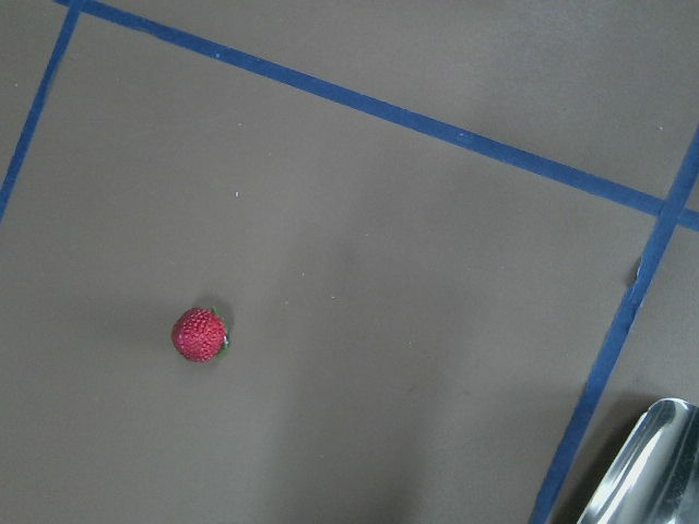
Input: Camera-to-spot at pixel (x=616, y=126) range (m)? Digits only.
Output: 0.281
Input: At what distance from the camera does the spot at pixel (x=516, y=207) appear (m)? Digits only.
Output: 0.290
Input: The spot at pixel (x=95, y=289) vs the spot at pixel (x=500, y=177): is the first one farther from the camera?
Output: yes
